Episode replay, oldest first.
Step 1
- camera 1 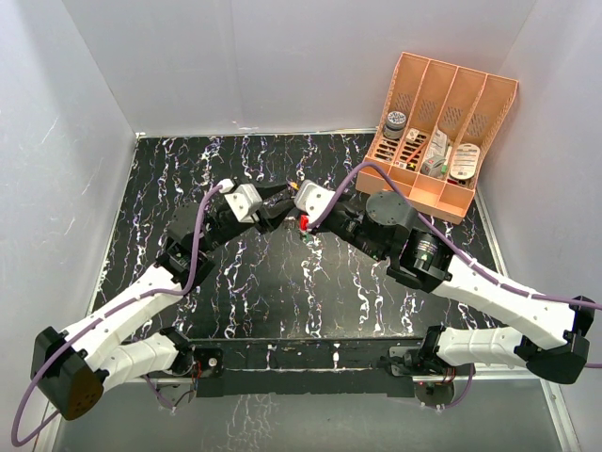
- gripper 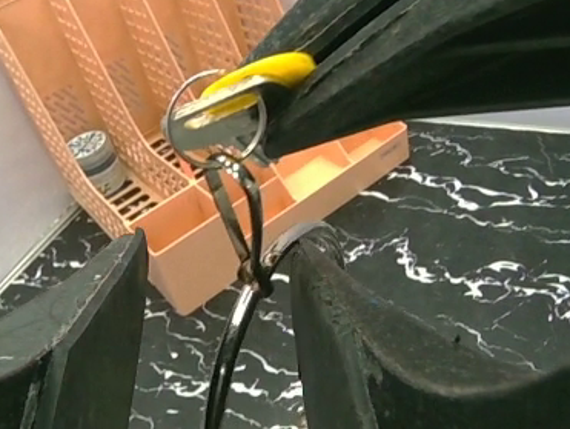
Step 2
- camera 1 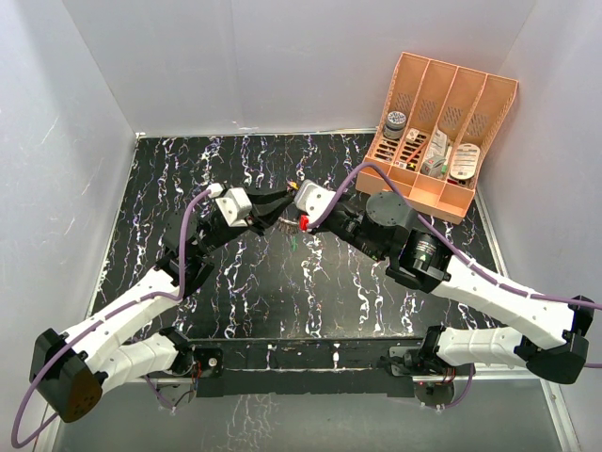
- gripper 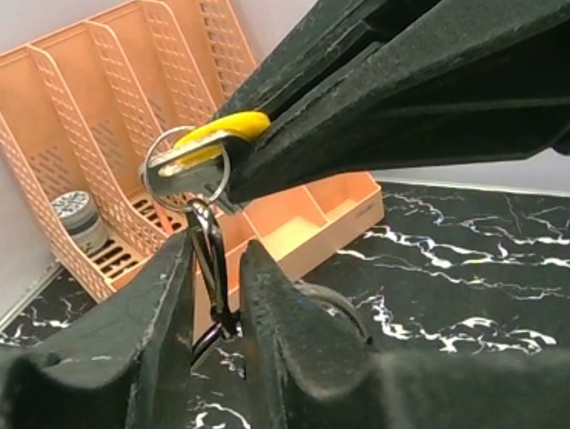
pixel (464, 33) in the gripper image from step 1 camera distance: 101 millimetres.
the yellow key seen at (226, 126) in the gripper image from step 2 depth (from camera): 125 millimetres.
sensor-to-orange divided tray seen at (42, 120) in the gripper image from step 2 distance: 731 millimetres.
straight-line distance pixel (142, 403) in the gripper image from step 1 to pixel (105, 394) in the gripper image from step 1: 460 millimetres.
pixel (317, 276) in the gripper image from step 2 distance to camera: 679 millimetres.
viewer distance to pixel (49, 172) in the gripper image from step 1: 765 millimetres.
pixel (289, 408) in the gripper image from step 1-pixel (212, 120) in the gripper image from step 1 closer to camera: Pixel (212, 120) in the gripper image from step 1.
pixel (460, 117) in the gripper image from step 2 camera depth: 140 millimetres.
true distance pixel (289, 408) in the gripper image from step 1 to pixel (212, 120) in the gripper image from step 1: 435 millimetres.
